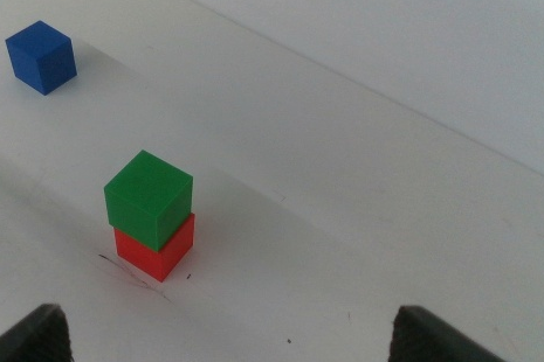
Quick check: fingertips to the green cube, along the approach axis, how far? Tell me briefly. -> 29 cm or so.
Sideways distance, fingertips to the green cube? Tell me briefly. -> 5 cm left, roughly.
